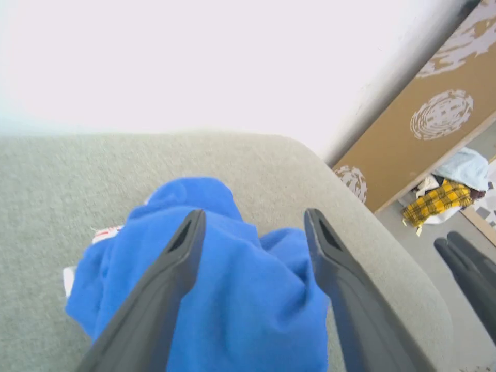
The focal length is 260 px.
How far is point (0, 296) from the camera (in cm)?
15.6
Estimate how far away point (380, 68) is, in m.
0.739
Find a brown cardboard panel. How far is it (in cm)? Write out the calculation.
Position in the image: (457, 104)
Edges: (436, 55), (489, 116)
Size in the image = √((489 - 436)² + (116 - 55)²) = 81 px
True size ≈ 23.4 cm
Distance = focal length · true size / size in the image = 260 · 23.4 / 81 = 75.1 cm
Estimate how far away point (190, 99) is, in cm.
47.9
